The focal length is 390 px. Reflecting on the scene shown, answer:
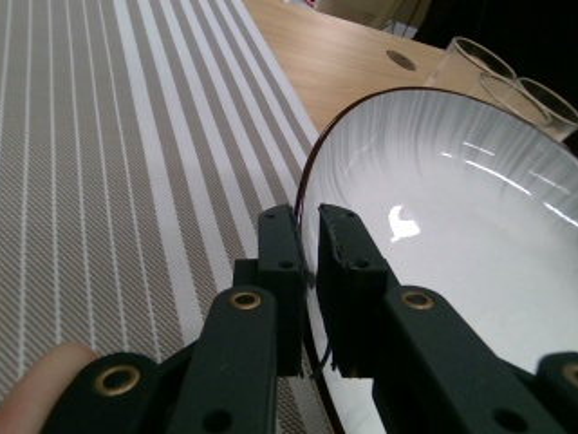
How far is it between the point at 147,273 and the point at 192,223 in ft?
0.138

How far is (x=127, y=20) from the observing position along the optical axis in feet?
1.074

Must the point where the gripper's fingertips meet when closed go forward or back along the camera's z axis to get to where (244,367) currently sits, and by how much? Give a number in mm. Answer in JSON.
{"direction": "back", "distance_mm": 58}

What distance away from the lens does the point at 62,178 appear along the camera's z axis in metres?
0.201

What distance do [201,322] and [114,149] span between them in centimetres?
12.0

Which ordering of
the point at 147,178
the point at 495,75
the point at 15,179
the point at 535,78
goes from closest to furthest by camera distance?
the point at 15,179 → the point at 147,178 → the point at 495,75 → the point at 535,78

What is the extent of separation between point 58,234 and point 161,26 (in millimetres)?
243

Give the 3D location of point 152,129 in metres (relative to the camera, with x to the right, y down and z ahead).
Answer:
(-0.090, -0.058, 0.254)

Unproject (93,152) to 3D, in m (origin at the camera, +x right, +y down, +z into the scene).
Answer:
(-0.114, -0.037, 0.221)

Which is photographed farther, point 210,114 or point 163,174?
point 210,114

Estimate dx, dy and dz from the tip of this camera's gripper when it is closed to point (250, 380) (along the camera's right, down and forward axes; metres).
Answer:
(-0.010, 0.016, -0.060)

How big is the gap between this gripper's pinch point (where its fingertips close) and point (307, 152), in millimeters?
208

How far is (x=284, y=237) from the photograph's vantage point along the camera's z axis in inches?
3.51

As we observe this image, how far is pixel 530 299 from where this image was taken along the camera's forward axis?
0.566ft

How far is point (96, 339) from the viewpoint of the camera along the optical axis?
0.159m

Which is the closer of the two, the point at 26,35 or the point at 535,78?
the point at 26,35

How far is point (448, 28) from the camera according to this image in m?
1.499

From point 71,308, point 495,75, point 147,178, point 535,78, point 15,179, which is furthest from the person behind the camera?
point 535,78

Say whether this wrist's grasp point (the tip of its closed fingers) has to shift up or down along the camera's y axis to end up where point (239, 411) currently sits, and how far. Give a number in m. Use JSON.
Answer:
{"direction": "down", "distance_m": 0.018}

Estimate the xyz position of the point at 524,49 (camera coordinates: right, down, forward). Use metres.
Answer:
(0.795, -0.566, 1.355)

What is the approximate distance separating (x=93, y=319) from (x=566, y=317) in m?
0.202

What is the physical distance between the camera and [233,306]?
0.067 metres

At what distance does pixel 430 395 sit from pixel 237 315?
31 millimetres

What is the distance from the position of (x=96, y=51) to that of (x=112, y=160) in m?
0.114

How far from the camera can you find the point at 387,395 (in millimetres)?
71

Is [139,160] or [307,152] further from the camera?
[307,152]

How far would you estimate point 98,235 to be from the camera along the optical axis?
189 mm
